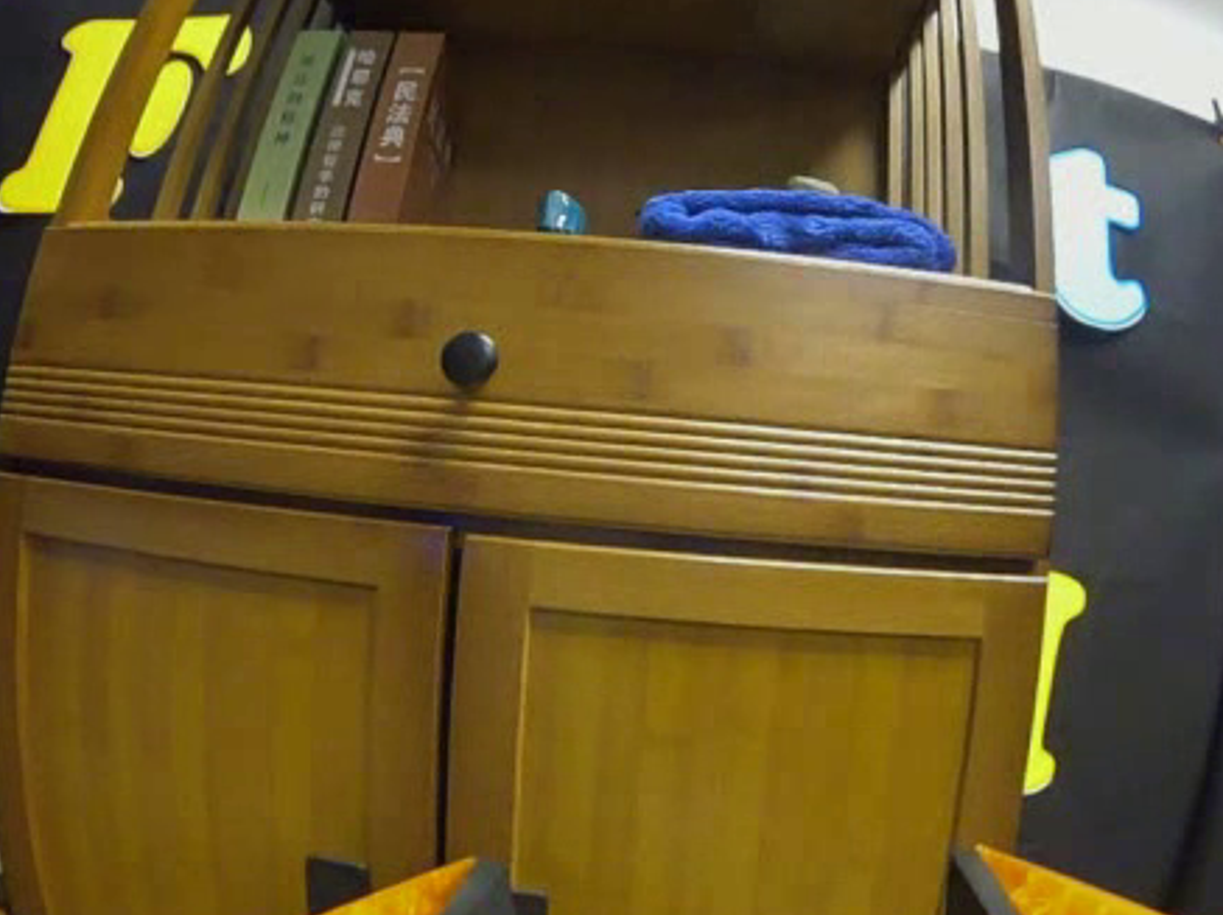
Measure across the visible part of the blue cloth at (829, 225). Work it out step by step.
Real size ~ 17.4 cm
Endpoints: (646, 205), (946, 238)
Size in pixels = sqrt((946 - 646)**2 + (238 - 205)**2) = 302 px
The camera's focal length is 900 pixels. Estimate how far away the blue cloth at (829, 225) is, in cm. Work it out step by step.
Depth = focal length * real size / size in pixels = 900 * 17.4 / 302 = 51.9 cm
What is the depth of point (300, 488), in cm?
36.6
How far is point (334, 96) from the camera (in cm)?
62.0
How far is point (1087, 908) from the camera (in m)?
0.11
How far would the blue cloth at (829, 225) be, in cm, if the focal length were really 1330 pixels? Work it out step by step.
Depth = focal length * real size / size in pixels = 1330 * 17.4 / 302 = 76.6 cm
